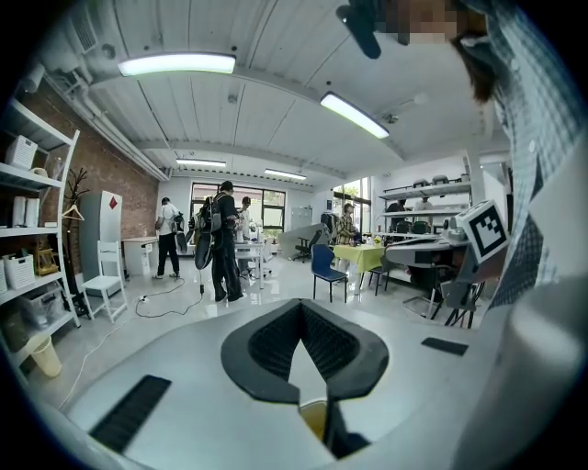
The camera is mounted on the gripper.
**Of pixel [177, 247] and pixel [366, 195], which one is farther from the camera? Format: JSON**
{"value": "pixel [366, 195]"}

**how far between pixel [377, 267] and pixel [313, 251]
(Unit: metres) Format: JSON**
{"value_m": 1.18}

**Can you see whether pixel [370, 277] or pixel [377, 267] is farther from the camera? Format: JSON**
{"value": "pixel [370, 277]"}

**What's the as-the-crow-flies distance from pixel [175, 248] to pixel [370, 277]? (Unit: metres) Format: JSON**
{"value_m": 4.11}

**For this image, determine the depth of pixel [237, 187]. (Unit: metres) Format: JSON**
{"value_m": 4.61}

